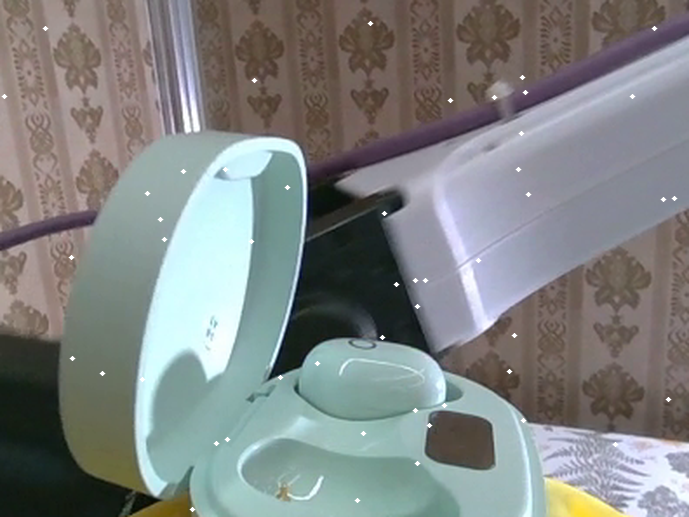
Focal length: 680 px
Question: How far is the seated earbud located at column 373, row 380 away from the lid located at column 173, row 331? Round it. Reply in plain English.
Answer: My estimate is 3 cm.

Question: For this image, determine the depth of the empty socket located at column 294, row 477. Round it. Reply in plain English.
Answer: Estimated at 8 cm.

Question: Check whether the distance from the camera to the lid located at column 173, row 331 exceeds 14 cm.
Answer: Nope.

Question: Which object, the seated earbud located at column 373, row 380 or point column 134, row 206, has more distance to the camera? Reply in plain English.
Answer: The seated earbud located at column 373, row 380, it's more distant.

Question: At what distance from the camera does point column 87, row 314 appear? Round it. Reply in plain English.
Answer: It's 7 cm away.

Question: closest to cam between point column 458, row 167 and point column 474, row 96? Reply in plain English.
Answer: Point column 458, row 167 is closest.

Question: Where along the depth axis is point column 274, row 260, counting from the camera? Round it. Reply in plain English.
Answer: 11 cm from the camera.

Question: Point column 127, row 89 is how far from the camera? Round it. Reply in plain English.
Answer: 83 cm or so.

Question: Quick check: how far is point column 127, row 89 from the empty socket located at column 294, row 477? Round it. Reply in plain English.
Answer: My estimate is 82 cm.

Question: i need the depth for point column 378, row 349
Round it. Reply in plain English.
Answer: The depth is 10 cm.

